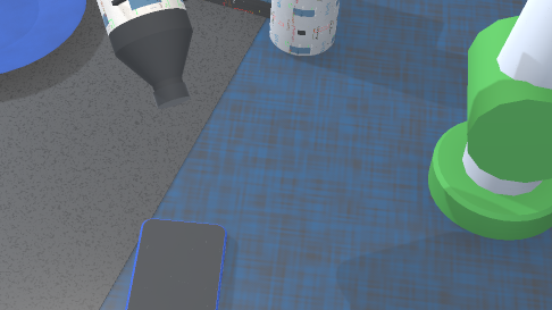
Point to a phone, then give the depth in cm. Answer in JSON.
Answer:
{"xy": [173, 300], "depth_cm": 93.1}

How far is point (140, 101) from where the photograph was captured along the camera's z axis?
110.5 cm

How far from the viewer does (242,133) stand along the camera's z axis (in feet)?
3.56

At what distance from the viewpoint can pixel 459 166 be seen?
1.02 metres

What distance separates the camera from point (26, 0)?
119.4 cm

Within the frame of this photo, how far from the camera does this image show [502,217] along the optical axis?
98.7cm

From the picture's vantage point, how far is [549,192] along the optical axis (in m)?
1.01

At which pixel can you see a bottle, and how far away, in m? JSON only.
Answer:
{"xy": [145, 16], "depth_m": 0.908}

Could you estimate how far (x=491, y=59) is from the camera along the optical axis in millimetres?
949

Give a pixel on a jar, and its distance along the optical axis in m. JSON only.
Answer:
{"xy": [309, 7], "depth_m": 1.112}

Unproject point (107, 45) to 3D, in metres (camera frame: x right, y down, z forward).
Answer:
(-0.178, -0.115, 1.158)

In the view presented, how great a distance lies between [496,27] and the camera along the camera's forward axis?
0.97 metres
